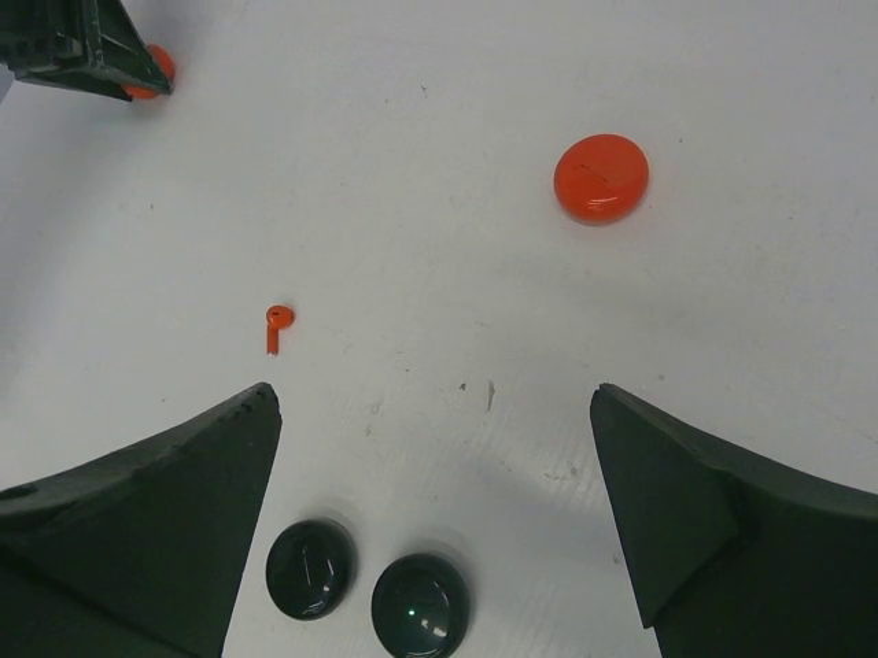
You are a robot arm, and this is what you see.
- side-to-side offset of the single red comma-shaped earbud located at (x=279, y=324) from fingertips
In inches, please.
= 4.0 left
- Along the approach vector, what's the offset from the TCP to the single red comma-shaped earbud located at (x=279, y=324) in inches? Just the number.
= 5.4
